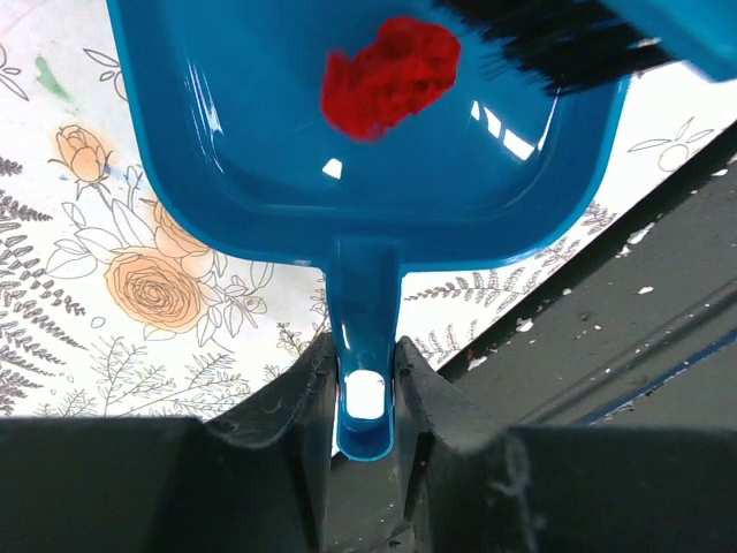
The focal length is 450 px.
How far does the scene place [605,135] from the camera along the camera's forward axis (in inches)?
4.20

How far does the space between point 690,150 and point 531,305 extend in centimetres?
7.0

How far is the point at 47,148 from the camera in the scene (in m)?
0.149

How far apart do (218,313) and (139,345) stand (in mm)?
45

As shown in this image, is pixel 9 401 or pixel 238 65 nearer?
pixel 238 65

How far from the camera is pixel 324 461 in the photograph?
0.095m

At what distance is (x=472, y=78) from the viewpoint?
4.96 inches

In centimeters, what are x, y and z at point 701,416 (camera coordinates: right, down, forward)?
(14.1, 5.8, 18.9)

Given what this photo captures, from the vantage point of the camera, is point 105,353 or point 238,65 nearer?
point 238,65

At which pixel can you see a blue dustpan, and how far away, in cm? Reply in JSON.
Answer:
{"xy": [230, 151], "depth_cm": 13.6}

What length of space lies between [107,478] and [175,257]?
0.150 meters

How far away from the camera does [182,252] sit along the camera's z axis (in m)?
0.168

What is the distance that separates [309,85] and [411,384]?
8.9 cm

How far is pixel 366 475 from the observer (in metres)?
0.238

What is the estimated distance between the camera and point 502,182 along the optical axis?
13.7 cm

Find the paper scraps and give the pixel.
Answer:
(388, 77)

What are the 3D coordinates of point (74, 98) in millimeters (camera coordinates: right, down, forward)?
(-92, -57, 139)

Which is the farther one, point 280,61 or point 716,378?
point 716,378

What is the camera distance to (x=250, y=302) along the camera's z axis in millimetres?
179
